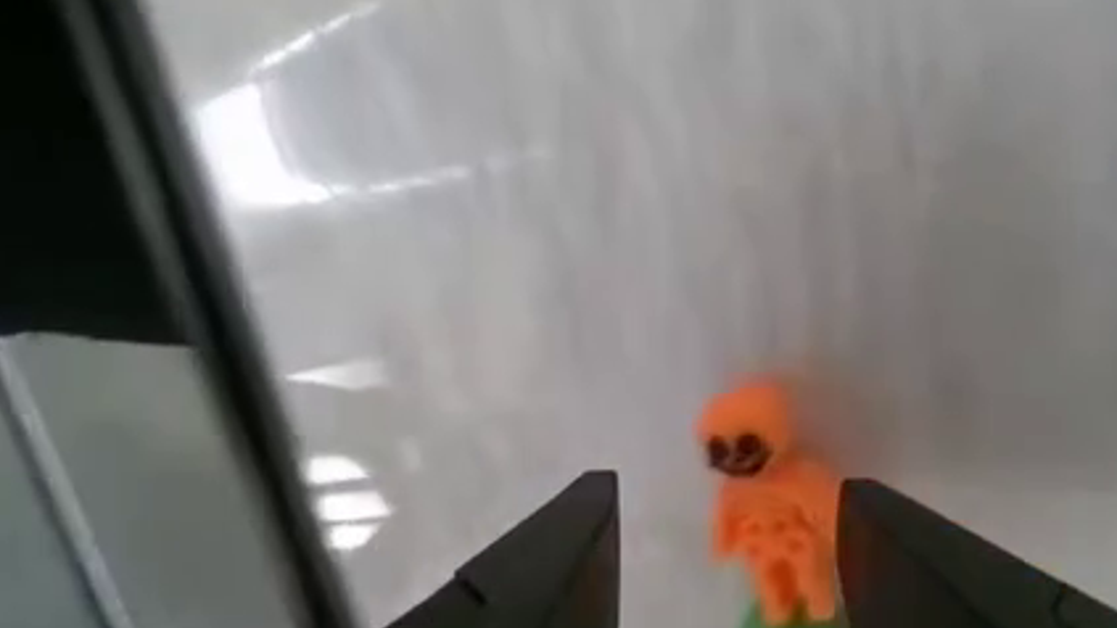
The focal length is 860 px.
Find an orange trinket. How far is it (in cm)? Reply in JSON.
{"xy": [764, 515], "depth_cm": 12.1}
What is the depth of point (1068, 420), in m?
0.107
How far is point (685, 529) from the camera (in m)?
0.131
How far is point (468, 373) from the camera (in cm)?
13.5
